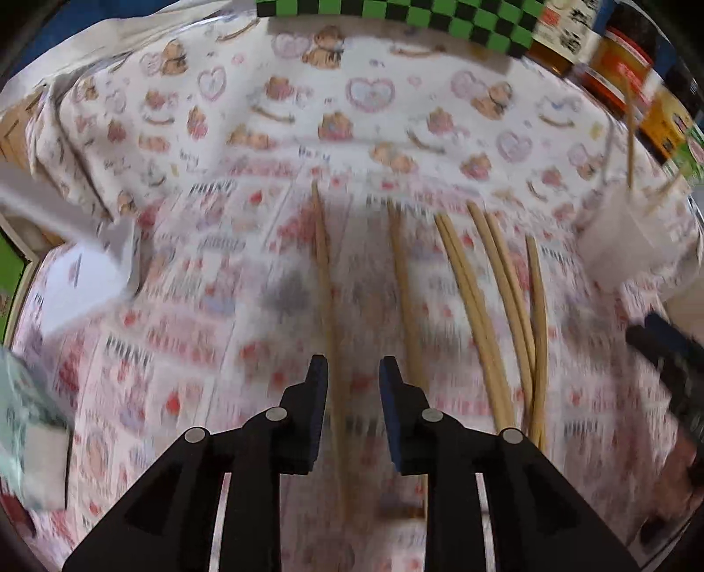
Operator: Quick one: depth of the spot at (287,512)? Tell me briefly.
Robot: Relative to the camera, the spot at (287,512) sits at a depth of 10.5 cm.
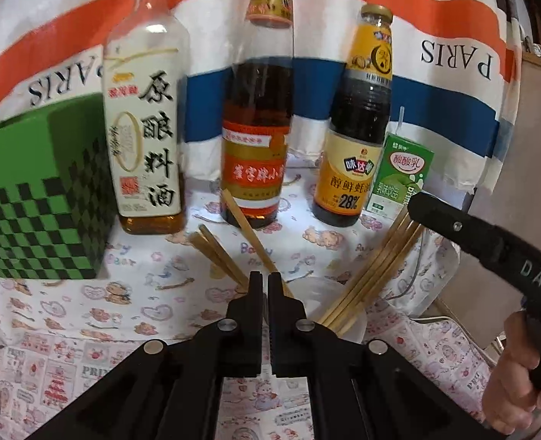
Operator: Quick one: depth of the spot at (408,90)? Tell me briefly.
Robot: Relative to the camera, the spot at (408,90) sits at a depth of 23.3 cm.
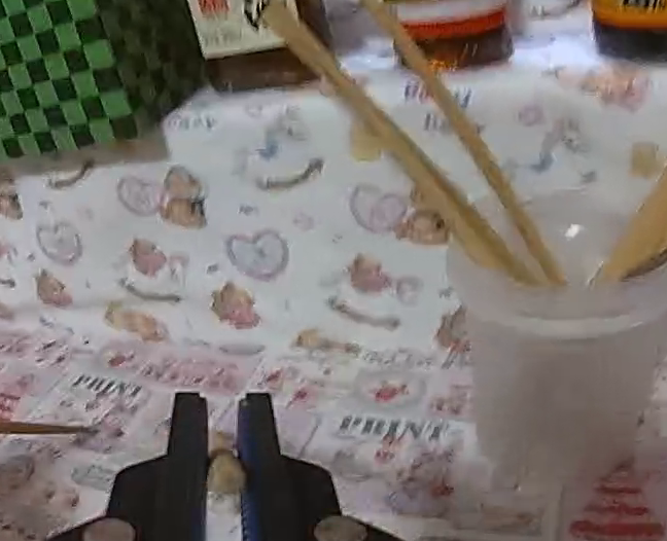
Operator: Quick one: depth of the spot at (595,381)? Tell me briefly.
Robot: Relative to the camera, the spot at (595,381) sits at a depth of 21.6 cm.
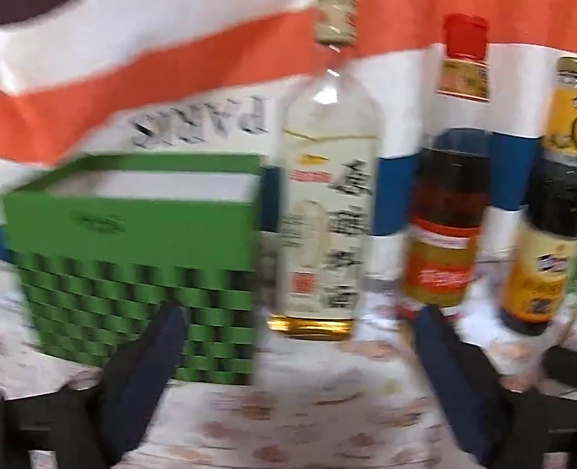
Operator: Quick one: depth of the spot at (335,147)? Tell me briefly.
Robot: Relative to the camera, the spot at (335,147) sits at a depth of 22.6 cm.
